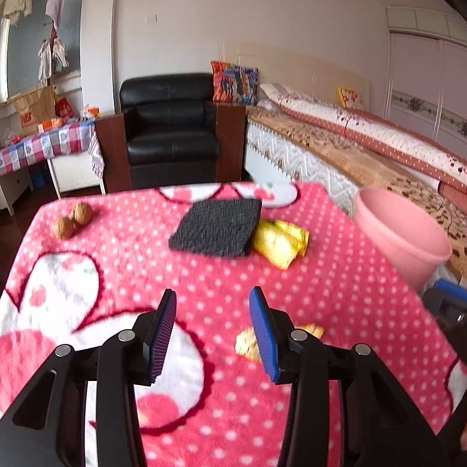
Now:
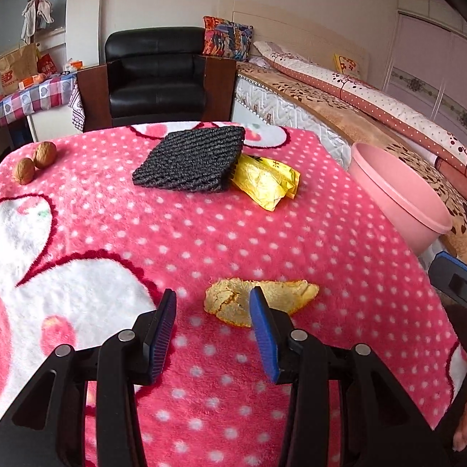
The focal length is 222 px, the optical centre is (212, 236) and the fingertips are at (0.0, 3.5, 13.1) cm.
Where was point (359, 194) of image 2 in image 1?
[362, 241]
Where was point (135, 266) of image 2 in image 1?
[178, 319]
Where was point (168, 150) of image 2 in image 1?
[197, 219]
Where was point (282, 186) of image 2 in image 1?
[294, 247]
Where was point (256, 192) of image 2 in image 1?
[272, 254]
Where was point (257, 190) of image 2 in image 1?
[273, 253]
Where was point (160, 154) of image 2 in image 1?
[191, 223]
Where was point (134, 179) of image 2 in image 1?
[170, 245]
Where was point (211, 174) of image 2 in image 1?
[236, 243]
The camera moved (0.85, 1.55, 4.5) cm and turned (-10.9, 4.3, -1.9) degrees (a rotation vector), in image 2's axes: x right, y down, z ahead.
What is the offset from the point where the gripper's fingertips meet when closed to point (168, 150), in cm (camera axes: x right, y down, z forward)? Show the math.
Match in image 1: (197, 219)
Lens distortion: too large to triangulate
Depth by eye ~ 21.3 cm
Right of the camera ~ -4.6 cm
Down from the camera ~ -8.9 cm
Offset = (right, down, depth) - fingertips = (-4.6, -8.9, 21.3) - (0.0, 3.5, 13.1) = (-4.6, -12.4, 8.2) cm
Between the fingers? no
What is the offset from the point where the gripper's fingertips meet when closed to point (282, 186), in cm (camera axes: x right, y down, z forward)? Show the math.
Match in image 1: (294, 247)
Lens distortion: too large to triangulate
Depth by eye ~ 19.1 cm
Right of the camera ~ 6.4 cm
Down from the camera ~ -4.5 cm
Offset = (right, down, depth) - fingertips = (6.4, -4.5, 19.1) - (0.0, 3.5, 13.1) = (6.4, -8.0, 6.0) cm
Between the fingers? no
